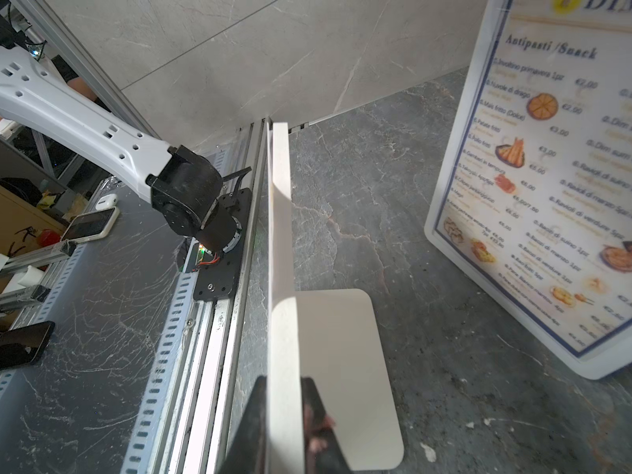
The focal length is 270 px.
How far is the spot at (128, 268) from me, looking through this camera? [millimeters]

477 millimeters from the camera.

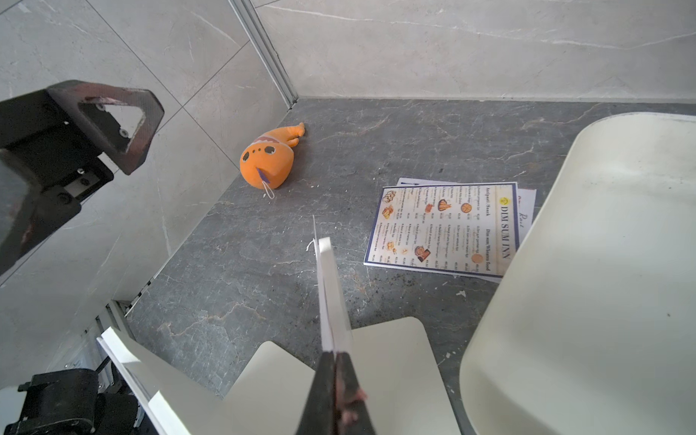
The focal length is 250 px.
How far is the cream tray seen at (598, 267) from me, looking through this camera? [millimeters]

292 millimeters from the camera.

